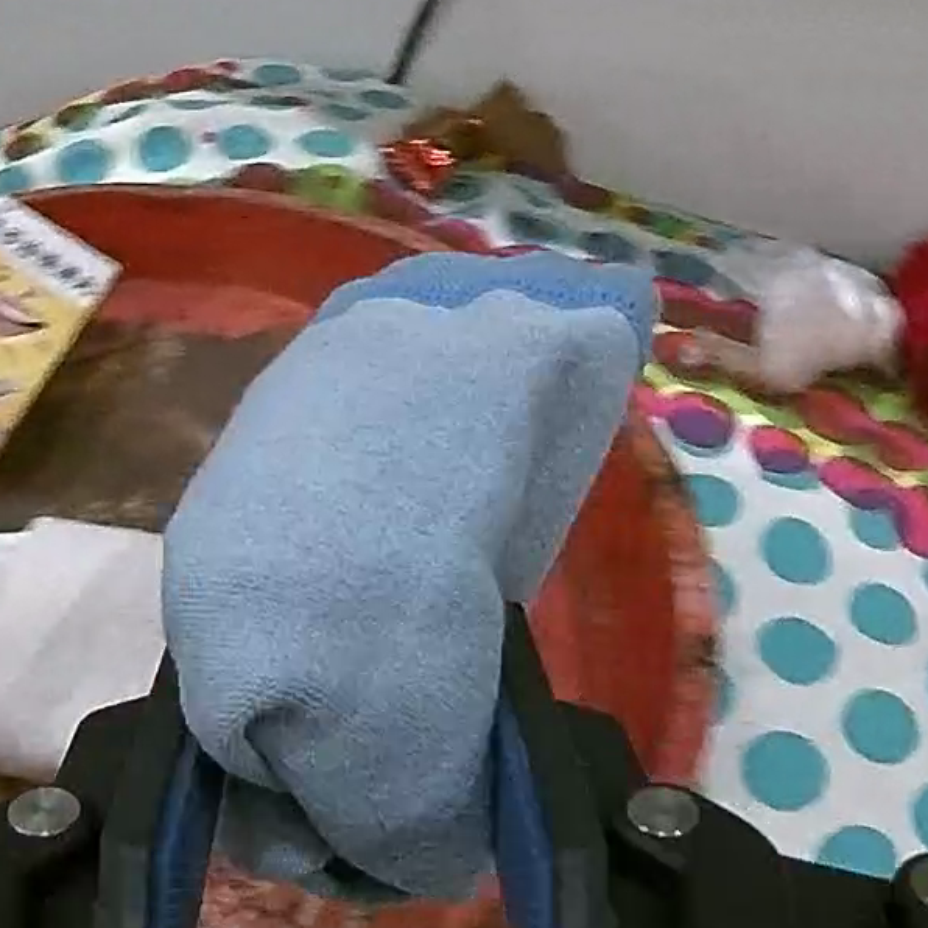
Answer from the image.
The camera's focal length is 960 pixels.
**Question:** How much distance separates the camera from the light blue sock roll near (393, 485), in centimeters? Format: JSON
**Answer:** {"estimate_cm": 10.2}

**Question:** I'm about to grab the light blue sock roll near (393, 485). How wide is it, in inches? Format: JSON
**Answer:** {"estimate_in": 1.6}

